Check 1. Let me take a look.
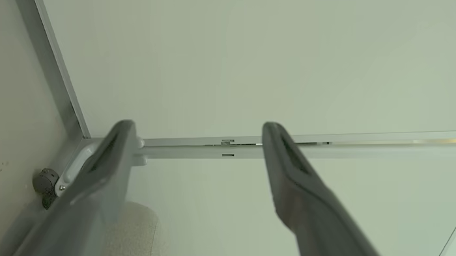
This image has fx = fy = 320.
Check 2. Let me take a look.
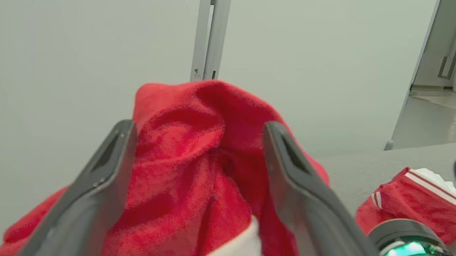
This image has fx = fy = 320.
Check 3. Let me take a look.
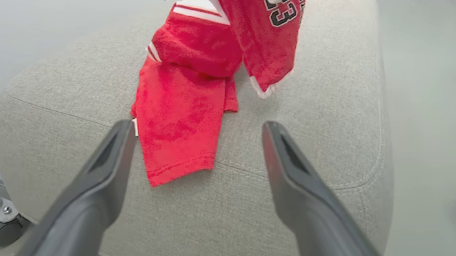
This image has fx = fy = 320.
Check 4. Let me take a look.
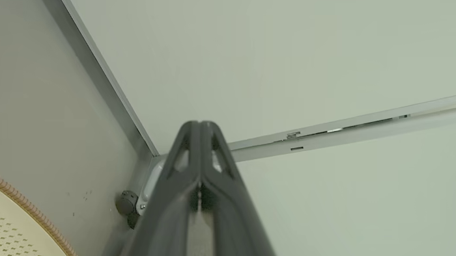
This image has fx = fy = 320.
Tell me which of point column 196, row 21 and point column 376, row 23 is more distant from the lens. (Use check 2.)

Point column 376, row 23

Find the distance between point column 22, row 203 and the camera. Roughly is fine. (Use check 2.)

66 cm

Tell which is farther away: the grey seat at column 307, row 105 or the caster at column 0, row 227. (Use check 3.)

The caster

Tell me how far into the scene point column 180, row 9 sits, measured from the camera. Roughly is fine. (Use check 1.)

68 cm

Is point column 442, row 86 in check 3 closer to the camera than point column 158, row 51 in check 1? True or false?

False

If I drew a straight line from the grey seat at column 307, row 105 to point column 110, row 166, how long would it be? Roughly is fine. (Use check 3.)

33 cm

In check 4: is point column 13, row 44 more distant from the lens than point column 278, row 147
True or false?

False

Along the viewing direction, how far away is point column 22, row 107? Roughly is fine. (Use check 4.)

59 cm

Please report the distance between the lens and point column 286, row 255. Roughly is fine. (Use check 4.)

124 cm

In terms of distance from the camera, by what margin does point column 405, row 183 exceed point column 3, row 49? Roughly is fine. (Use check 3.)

19 cm

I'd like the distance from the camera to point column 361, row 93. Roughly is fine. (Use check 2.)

123 cm

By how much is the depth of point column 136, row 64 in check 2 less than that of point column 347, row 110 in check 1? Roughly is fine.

15 cm

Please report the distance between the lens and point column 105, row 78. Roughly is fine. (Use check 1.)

78 cm

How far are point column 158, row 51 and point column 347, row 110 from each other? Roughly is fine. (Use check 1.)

50 cm

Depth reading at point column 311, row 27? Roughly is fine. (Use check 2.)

97 cm

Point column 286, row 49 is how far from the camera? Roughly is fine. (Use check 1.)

75 cm

